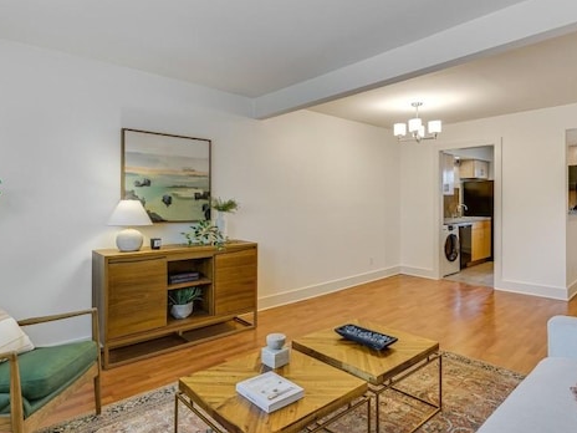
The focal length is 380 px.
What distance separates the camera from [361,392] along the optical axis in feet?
5.58

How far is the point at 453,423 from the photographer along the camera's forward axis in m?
2.05

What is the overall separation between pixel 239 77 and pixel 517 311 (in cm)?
381

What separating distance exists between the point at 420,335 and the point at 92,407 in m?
2.58

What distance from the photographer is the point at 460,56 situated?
238cm

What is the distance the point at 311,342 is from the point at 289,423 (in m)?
0.79

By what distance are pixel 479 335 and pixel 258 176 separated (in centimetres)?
273

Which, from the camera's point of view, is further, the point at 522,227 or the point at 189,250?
the point at 522,227

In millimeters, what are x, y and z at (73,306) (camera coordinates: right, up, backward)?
(-1735, -728, -3179)

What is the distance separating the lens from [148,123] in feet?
11.4

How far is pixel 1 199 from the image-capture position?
2.84m

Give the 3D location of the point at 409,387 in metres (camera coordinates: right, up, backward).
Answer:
(0.79, -1.11, -2.44)

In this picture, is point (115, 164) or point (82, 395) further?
point (115, 164)

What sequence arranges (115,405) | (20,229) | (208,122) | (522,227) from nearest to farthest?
(115,405)
(20,229)
(208,122)
(522,227)

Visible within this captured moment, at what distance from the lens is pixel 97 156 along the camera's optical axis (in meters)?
3.24

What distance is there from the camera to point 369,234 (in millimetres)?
5668

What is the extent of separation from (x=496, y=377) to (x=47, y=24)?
3830 mm

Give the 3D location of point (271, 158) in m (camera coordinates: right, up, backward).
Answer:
(-0.19, 0.68, -4.40)

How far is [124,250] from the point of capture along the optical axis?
3.11m

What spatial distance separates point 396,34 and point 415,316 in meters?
2.77

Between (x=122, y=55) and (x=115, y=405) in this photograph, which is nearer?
(x=115, y=405)

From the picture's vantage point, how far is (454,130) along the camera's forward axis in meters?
5.50

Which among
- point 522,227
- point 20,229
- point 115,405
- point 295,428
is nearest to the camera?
point 295,428
